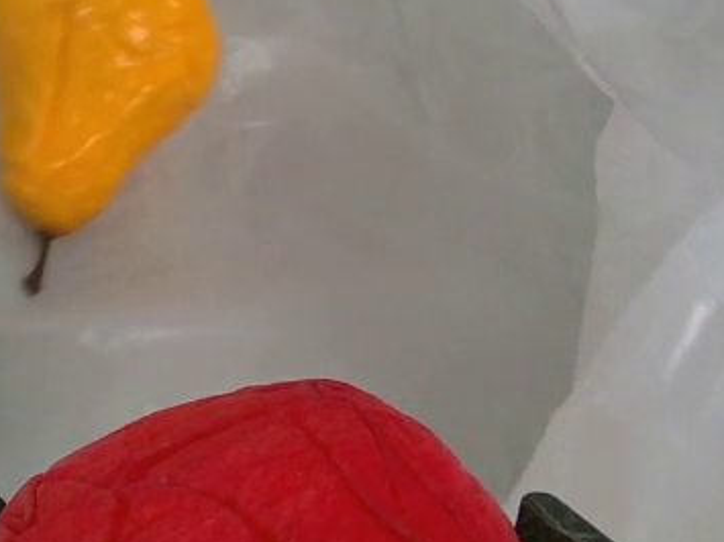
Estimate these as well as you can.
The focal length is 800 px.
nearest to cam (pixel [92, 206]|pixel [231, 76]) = pixel [92, 206]
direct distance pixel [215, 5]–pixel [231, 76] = 3 cm
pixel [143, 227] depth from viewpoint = 24 cm
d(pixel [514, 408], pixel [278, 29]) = 16 cm
